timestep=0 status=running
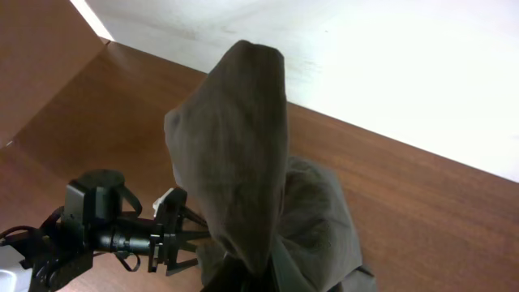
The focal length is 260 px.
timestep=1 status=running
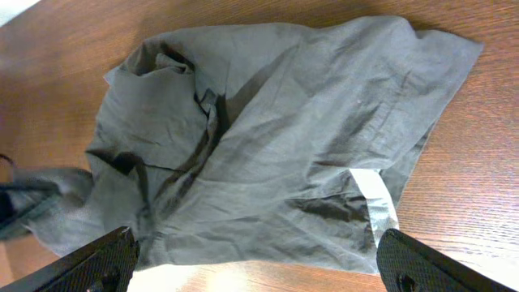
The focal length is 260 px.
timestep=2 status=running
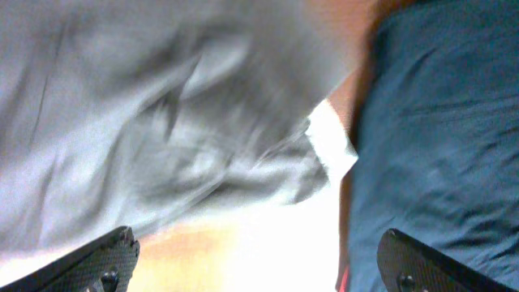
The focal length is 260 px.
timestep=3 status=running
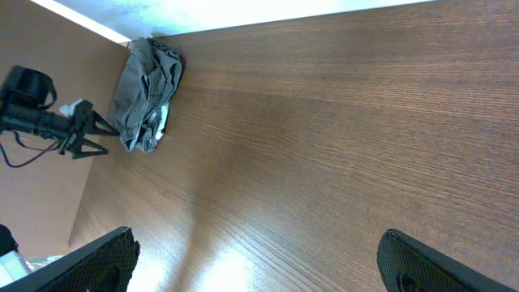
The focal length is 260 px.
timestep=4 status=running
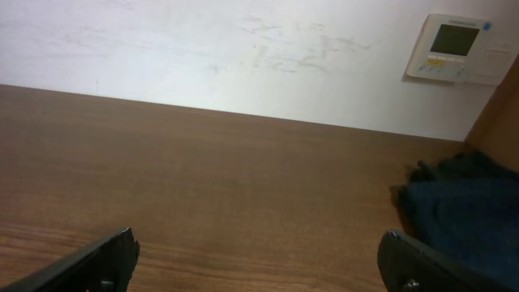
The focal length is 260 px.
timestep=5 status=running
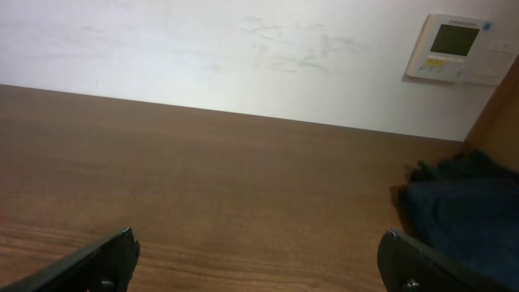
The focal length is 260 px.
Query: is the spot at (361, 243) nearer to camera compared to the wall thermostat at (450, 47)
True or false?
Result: True
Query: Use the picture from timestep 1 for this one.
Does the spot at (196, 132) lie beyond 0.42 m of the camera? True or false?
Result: False
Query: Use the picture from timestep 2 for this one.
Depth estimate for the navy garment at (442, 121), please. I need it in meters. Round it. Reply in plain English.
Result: Around 0.26 m.
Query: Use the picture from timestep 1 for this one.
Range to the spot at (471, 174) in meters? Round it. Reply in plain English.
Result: I'd estimate 0.23 m.
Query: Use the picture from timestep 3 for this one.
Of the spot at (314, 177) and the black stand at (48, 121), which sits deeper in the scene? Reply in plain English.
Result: The black stand at (48, 121) sits farther back.
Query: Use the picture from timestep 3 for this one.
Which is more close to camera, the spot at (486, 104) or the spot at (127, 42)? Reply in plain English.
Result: The nearer one is the spot at (486, 104).
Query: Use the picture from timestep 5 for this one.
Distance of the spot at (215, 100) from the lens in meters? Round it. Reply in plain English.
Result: I'd say 0.61 m.
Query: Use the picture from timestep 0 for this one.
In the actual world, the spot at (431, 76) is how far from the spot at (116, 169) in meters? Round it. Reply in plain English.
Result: My estimate is 0.67 m.
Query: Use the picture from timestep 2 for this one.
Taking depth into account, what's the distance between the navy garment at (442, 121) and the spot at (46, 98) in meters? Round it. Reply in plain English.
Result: Just about 0.38 m.
